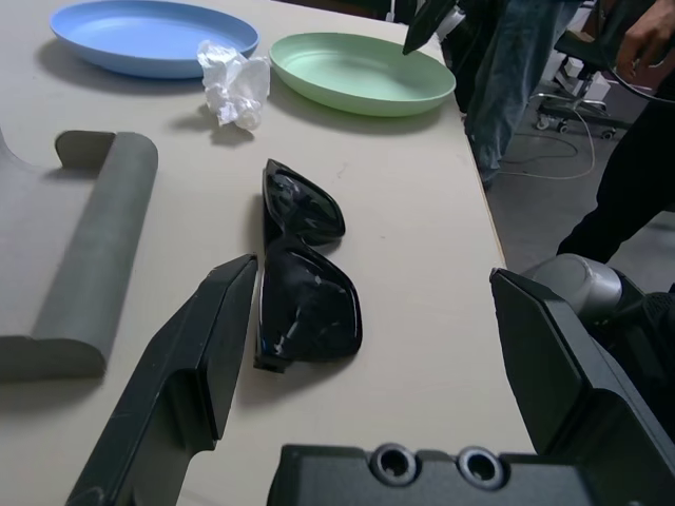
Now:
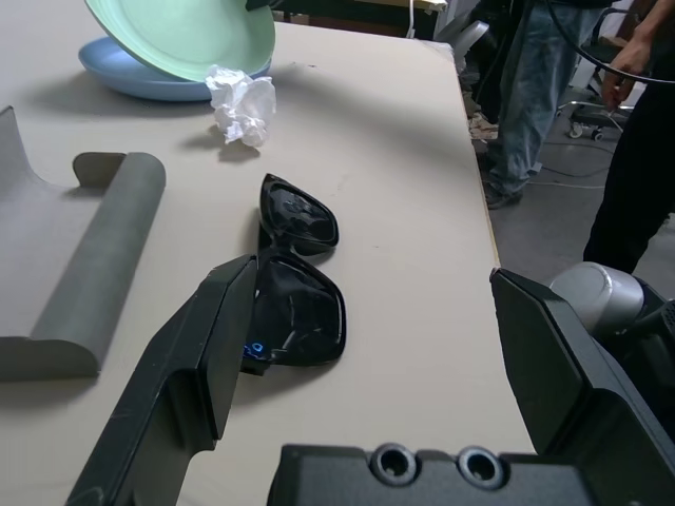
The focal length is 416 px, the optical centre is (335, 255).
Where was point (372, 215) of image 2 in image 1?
[375, 205]
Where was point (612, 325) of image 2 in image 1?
[593, 315]
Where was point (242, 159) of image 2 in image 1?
[235, 142]
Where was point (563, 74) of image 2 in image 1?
[535, 67]
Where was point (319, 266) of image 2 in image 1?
[328, 256]
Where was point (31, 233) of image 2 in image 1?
[12, 218]
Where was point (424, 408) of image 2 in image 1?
[443, 402]
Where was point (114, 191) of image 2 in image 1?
[107, 173]
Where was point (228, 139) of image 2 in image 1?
[222, 121]
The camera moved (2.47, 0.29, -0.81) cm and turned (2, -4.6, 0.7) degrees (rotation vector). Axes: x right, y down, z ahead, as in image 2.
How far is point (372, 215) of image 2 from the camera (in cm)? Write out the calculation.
Match in image 1: (375, 205)
Lens distortion: small
Without the rotation = (375, 205) rotated by (-2, 4.6, -0.7) degrees = (408, 219)
Shift in x = 408 - 372 = 36 px
Pixels from centre = 408 - 335 = 73 px
Depth = (focal length * move right - pixels from centre * move ahead) / shift = (416 * 2.47 - 73 * (-0.81)) / 36 = (1027.52 - (-59.13)) / 36 = 1086.65 / 36 = 30.2 cm
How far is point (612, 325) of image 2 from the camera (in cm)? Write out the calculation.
Match in image 1: (593, 315)
Lens distortion: small
Without the rotation = (593, 315) rotated by (-2, 4.6, -0.7) degrees = (644, 330)
Shift in x = 644 - 612 = 32 px
Pixels from centre = 644 - 335 = 309 px
Depth = (focal length * move right - pixels from centre * move ahead) / shift = (416 * 2.47 - 309 * (-0.81)) / 32 = (1027.52 - (-250.29)) / 32 = 1277.81 / 32 = 39.9 cm
